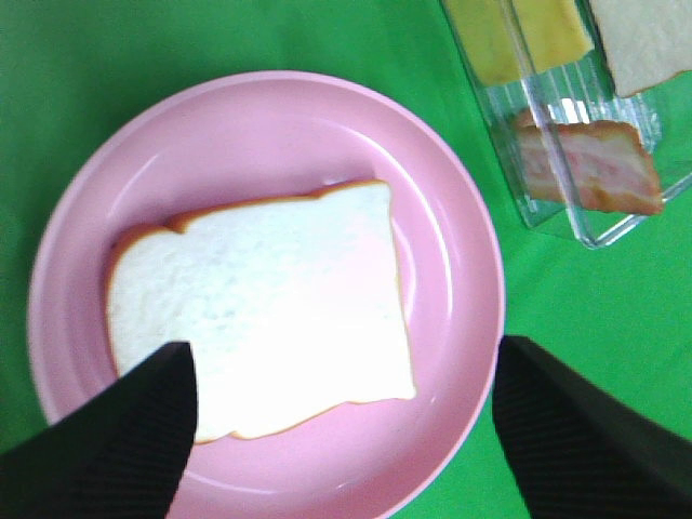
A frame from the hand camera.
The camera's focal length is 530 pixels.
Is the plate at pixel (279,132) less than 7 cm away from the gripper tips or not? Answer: No.
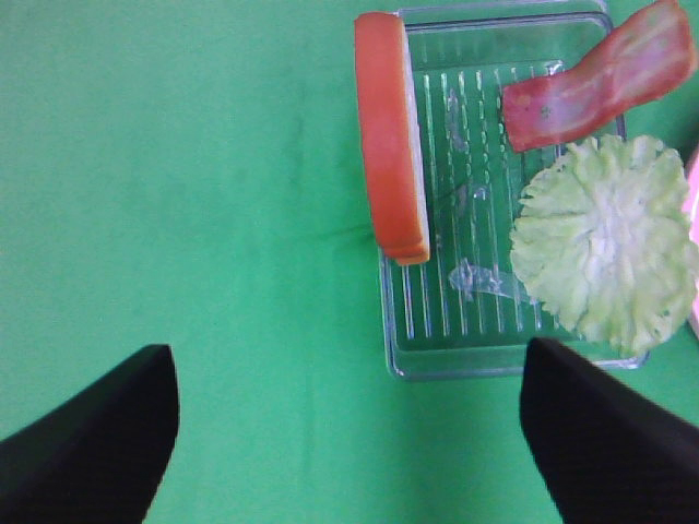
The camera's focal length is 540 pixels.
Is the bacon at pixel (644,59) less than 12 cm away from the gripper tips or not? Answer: No.
